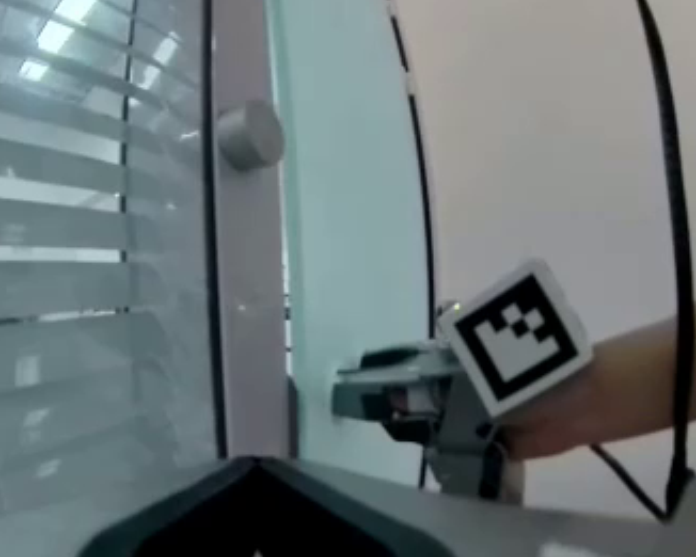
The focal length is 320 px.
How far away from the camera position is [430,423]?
0.771ft

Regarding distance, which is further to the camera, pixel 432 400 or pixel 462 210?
pixel 462 210

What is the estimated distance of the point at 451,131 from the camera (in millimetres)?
1131

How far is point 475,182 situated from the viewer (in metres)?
1.117

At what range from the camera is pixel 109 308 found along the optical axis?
0.088 meters

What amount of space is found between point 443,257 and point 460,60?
736mm

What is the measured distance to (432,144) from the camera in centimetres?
109.1

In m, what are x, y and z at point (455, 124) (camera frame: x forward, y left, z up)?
(1.129, -0.398, 0.533)

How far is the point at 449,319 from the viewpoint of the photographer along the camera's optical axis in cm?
20.7

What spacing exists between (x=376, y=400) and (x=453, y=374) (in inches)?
2.23

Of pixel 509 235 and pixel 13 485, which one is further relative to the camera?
pixel 509 235

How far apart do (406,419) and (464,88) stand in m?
1.247

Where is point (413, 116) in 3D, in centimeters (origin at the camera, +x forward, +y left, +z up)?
(95.2, -21.1, 47.8)

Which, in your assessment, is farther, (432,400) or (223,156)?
(432,400)

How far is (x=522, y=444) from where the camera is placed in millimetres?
218

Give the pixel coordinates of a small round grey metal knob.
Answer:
(248,139)

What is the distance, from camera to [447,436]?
0.213m

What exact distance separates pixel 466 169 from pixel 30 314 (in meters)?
1.231
